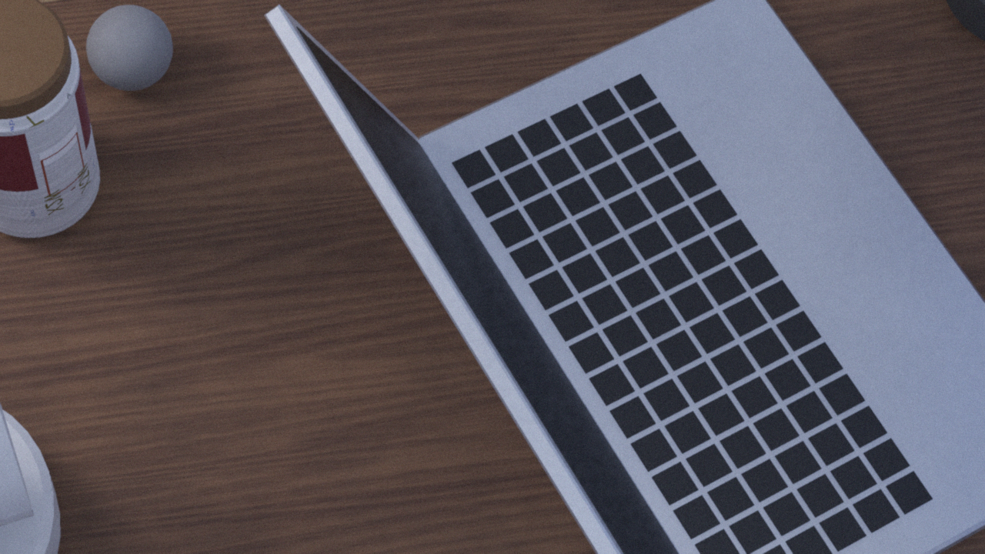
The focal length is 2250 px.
Input: What is the depth value of the laptop near [695, 292]? Measure in inches. Digits only.
Output: 43.1
Input: Can you tell how far pixel [113, 429] is from the camera? Measure in inches. Digits only.
Output: 41.6
Input: dist the ball near [129, 48] to pixel [854, 292]? Measure in inches. Digits only.
Output: 14.8
